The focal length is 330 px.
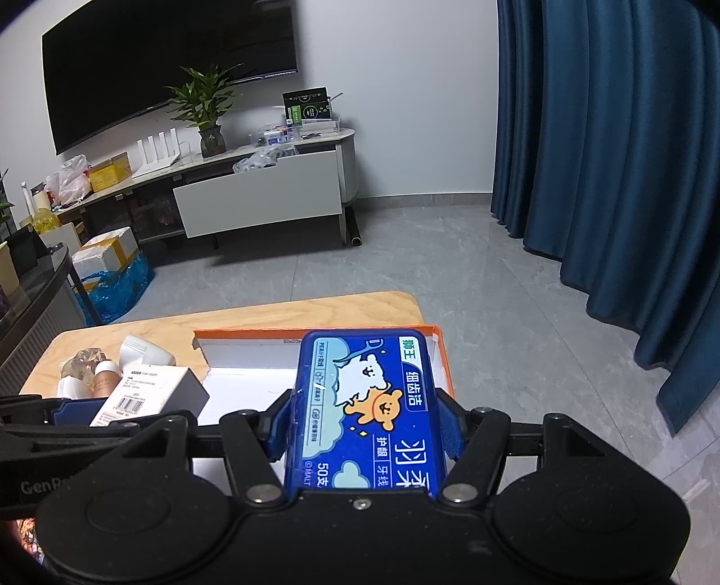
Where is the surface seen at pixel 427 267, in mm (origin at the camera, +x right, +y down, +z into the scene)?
(236, -178, 1198)

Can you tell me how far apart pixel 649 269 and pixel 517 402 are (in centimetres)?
58.1

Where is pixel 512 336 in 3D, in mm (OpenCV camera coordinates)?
(424, 57, 886)

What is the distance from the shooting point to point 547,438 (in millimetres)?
74

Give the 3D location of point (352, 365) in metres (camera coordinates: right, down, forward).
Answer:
(-0.004, 0.019, 0.131)

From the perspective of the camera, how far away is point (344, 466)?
10.1 centimetres

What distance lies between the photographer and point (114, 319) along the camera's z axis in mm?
1071

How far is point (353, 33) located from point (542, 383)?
1.51 metres

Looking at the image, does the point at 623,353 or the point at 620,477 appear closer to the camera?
the point at 620,477

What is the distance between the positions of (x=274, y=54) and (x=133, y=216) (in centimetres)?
92.9

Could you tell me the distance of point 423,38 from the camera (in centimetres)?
107.8

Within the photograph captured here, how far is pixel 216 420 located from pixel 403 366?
0.21 m

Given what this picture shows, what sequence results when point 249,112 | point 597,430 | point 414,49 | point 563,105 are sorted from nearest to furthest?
point 597,430, point 563,105, point 414,49, point 249,112

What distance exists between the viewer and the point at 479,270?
117.4 cm

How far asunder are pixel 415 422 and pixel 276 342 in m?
0.21

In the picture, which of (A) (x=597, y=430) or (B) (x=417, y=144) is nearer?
(A) (x=597, y=430)

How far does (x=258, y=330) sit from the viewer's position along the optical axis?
29.2cm

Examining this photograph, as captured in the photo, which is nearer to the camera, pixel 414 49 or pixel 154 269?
pixel 414 49

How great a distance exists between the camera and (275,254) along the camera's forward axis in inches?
52.96

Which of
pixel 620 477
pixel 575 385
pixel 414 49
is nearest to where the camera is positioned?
pixel 620 477

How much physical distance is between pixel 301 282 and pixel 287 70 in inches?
37.01

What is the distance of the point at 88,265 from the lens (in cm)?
96.9

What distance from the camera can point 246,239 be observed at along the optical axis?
4.877 feet
